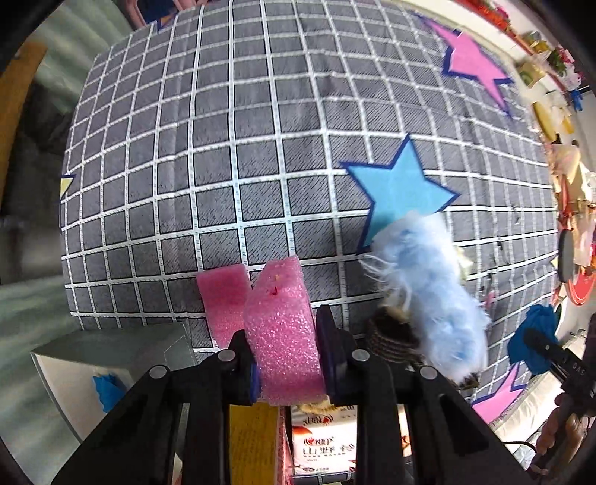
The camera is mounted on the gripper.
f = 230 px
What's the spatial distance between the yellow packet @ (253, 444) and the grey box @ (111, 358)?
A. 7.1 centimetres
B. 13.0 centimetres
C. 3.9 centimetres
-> B
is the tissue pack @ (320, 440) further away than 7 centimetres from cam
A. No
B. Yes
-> B
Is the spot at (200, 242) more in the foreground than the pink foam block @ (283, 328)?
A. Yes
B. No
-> B
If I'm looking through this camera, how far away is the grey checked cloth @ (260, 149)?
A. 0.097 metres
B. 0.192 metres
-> B
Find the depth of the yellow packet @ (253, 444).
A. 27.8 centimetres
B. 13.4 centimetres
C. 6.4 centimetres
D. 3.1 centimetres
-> B
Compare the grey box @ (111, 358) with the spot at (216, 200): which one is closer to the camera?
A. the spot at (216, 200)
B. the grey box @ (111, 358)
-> B
